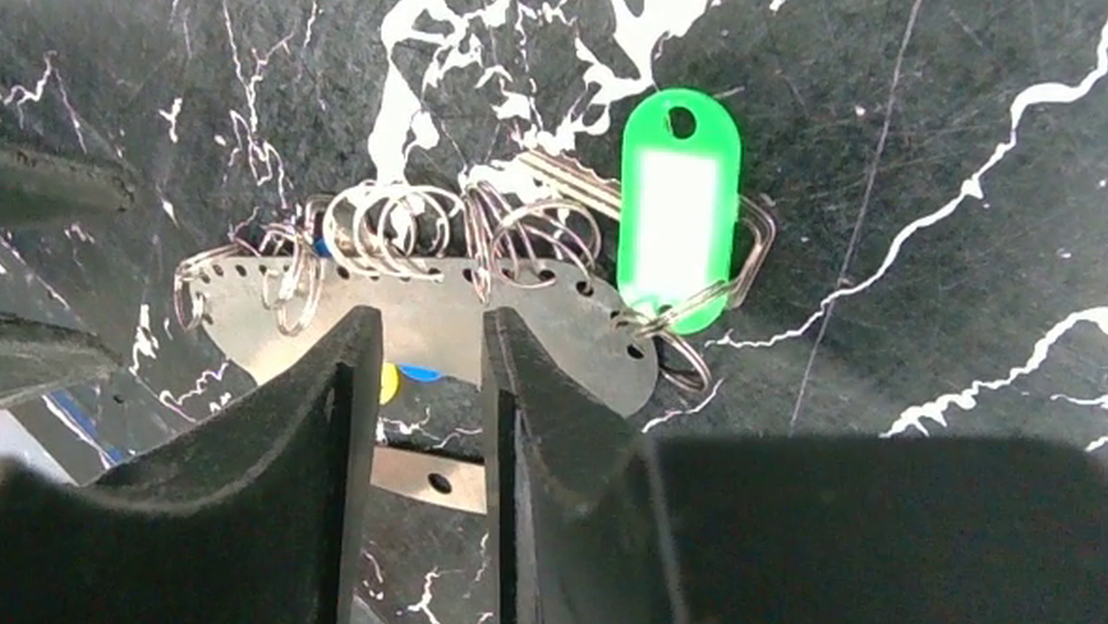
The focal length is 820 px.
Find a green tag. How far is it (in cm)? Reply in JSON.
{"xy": [680, 134], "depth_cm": 14.8}
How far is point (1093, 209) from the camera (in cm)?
11.9
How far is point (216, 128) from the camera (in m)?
0.227
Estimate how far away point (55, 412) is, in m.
0.379
